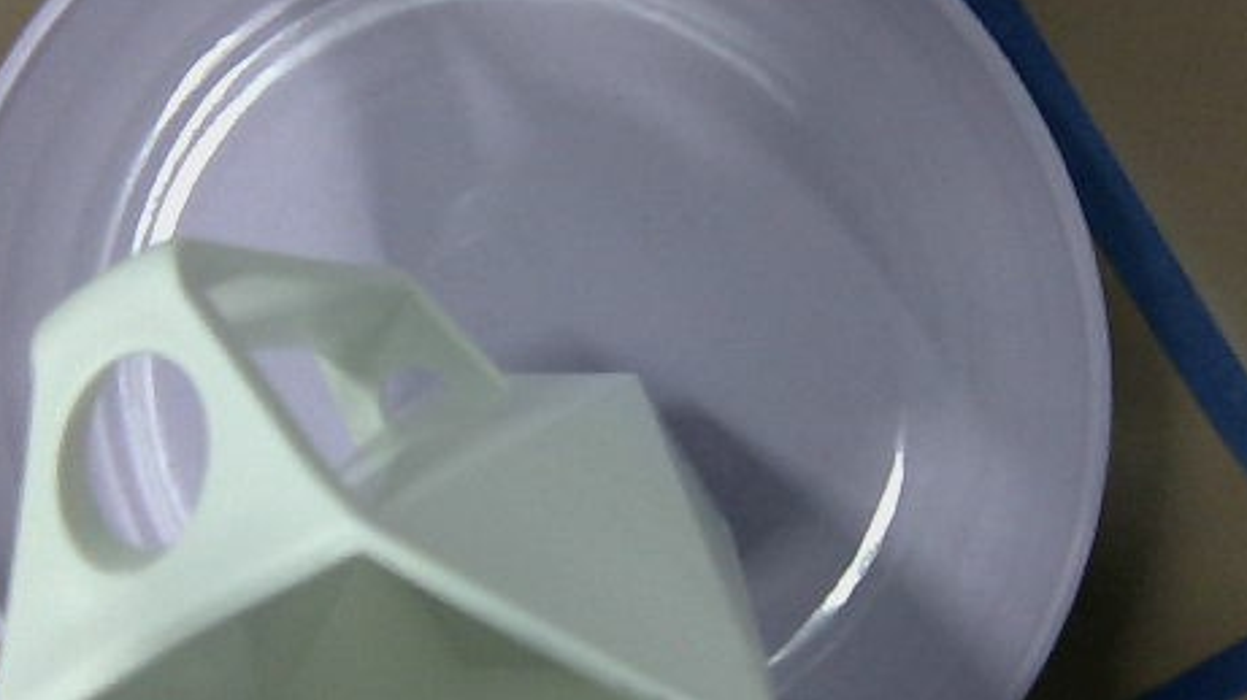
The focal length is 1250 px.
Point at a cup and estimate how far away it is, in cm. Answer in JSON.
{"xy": [336, 666], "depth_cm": 18.1}
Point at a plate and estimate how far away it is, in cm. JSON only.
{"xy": [688, 128], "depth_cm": 22.3}
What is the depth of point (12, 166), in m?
0.223
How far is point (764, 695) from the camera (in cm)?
14.7
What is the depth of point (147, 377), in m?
0.234
